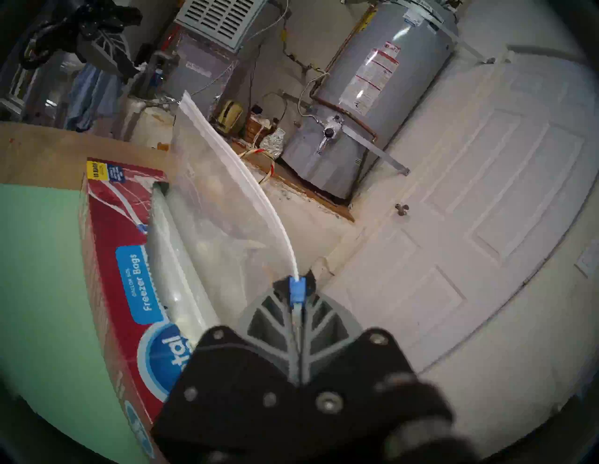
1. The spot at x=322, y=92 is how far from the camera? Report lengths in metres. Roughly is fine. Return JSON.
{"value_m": 1.4}
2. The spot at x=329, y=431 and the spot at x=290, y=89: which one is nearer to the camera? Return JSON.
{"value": "spot at x=329, y=431"}
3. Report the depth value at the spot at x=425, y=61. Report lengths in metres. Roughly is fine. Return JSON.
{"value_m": 1.2}
